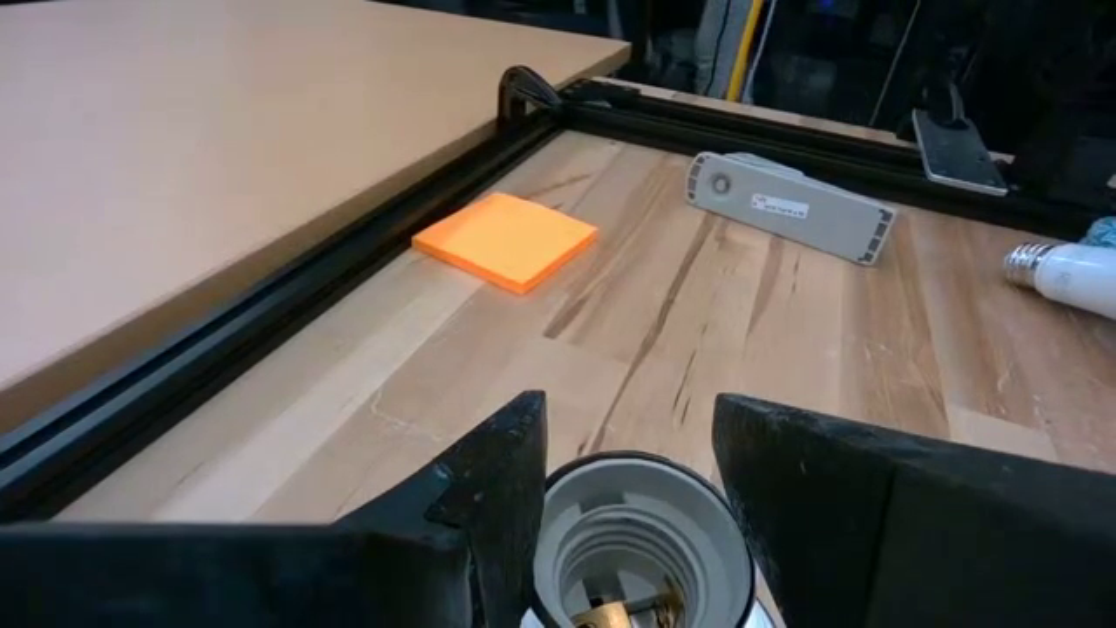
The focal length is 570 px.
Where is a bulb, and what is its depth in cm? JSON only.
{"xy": [1066, 276], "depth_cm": 29.9}
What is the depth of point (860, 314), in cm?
29.4
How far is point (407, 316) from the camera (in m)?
0.265
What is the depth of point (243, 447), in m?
0.199
